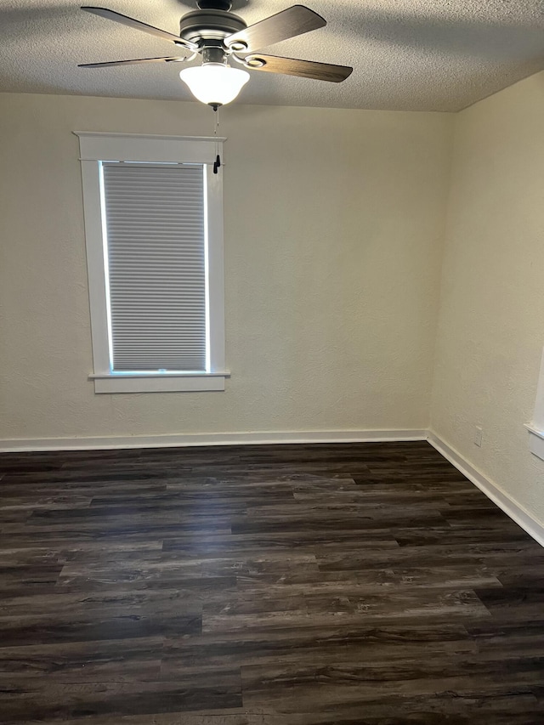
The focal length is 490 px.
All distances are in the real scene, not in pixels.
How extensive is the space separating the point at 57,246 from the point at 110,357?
33.6 inches

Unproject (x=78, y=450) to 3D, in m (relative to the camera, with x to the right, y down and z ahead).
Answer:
(-1.47, 0.67, 3.69)

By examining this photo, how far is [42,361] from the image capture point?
11.6ft

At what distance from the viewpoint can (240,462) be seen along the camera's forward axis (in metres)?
3.54

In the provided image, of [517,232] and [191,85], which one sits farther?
[517,232]

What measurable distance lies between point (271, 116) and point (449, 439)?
8.81 feet

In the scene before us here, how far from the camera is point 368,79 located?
276 centimetres

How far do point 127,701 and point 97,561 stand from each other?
841mm

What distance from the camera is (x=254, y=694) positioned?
1742 mm

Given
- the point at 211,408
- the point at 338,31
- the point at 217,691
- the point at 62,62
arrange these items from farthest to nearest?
the point at 211,408
the point at 62,62
the point at 338,31
the point at 217,691

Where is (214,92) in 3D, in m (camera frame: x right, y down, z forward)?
(-0.23, -1.07, 1.92)

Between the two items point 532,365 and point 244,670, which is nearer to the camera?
point 244,670

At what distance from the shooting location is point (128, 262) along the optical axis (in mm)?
3473

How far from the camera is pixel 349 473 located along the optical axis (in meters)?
3.43

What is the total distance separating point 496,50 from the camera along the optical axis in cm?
231

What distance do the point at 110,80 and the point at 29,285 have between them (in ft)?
4.78

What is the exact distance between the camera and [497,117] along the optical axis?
3.00 meters

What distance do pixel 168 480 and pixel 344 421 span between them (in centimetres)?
148

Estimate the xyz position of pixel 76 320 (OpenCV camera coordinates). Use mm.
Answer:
(-1414, -307, 3516)

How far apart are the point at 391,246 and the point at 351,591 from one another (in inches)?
96.1

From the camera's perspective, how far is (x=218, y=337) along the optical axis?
12.0ft

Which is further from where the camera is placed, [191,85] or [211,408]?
[211,408]

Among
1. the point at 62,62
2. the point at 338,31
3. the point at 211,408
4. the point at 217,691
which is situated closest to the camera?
the point at 217,691
